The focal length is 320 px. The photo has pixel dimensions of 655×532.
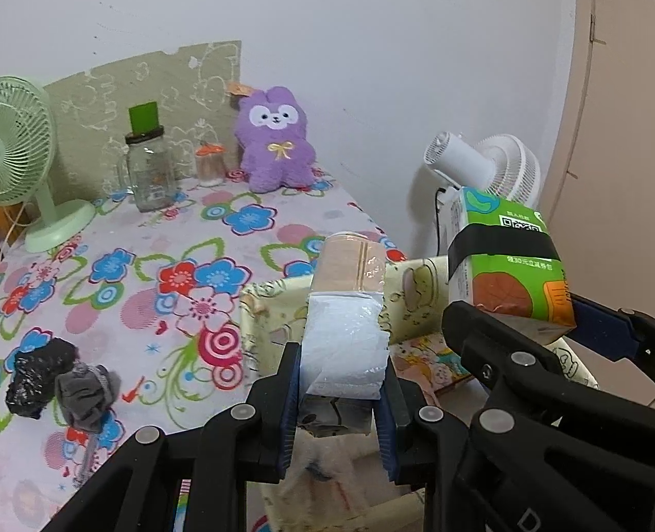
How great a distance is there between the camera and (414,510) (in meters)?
0.093

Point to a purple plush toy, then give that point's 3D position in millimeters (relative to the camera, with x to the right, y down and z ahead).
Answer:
(275, 142), at (-91, -213, 516)

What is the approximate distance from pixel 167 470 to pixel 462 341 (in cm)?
10.1

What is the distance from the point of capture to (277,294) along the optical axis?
0.200 meters

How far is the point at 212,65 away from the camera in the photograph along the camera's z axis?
49.7 cm

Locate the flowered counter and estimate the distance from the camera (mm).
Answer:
(134,282), 341 mm

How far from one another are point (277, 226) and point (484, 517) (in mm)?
433

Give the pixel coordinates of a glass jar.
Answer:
(149,168)

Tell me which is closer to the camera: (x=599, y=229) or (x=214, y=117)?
(x=214, y=117)

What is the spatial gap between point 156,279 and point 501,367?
1.232 feet

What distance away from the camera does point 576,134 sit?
754 millimetres

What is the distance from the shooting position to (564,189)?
0.868m

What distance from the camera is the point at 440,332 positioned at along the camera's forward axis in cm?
26.3

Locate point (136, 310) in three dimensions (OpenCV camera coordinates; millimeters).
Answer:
(-212, 48, 305)

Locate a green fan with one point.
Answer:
[10,152]

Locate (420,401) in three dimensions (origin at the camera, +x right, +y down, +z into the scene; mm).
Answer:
(27, 39, 83)

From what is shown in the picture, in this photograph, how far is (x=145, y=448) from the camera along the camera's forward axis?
0.185 feet

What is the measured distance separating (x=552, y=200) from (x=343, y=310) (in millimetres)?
1179

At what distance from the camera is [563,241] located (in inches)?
36.06

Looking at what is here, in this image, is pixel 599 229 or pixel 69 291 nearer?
pixel 69 291

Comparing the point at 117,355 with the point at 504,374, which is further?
the point at 117,355
